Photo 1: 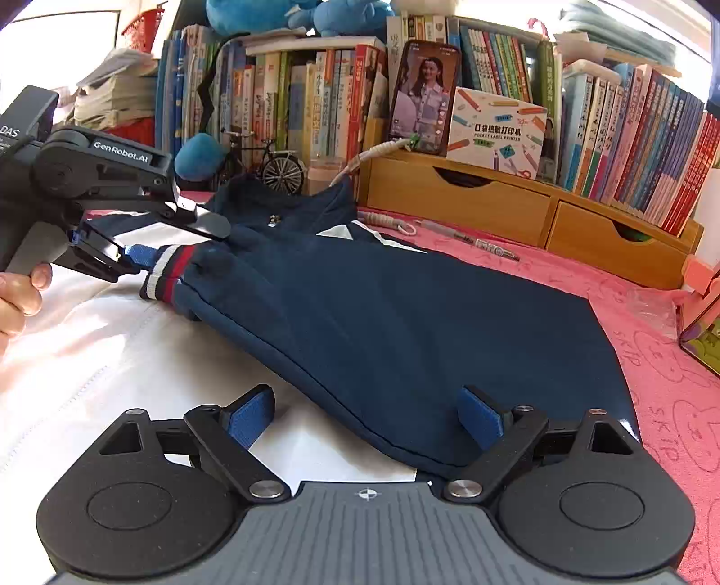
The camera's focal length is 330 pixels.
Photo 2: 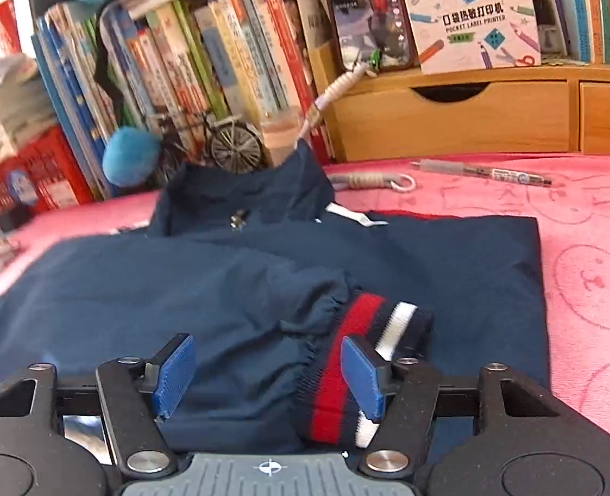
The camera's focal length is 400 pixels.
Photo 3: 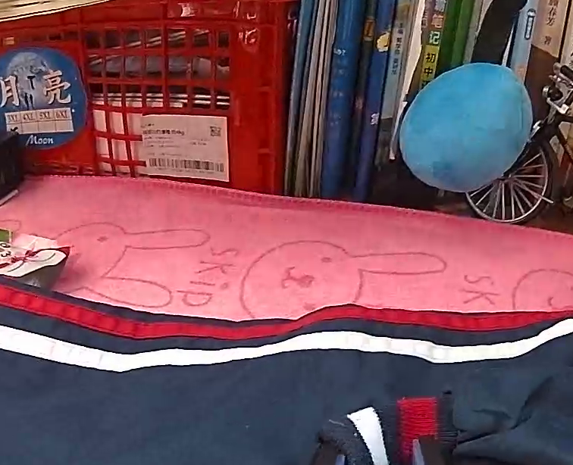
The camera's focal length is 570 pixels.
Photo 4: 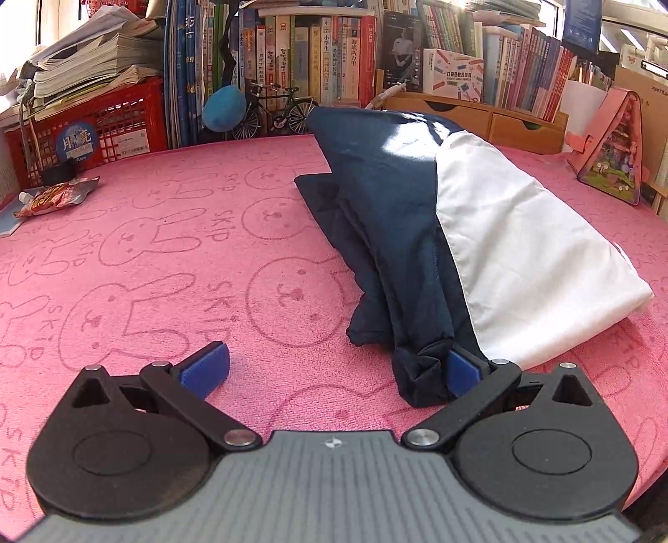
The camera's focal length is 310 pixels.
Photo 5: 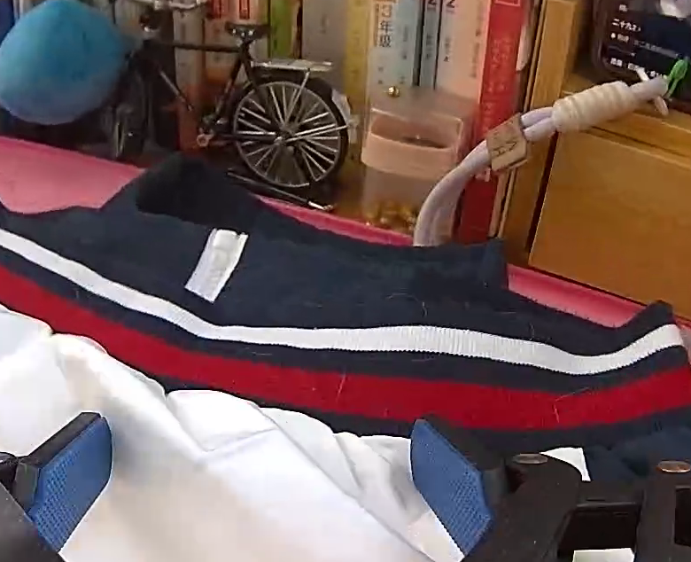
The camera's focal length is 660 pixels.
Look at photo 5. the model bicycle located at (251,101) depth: 33.9 centimetres.
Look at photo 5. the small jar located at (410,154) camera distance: 29.4 centimetres.
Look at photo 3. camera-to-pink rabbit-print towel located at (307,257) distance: 29.5 centimetres.
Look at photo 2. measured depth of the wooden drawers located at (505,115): 32.4 centimetres.
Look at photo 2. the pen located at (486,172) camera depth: 33.1 centimetres.
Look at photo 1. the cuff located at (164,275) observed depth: 18.2 centimetres.
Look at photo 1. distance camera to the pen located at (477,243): 37.2 centimetres.
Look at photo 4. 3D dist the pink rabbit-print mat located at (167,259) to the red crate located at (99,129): 39.1 centimetres.
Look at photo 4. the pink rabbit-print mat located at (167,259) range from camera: 21.4 centimetres.
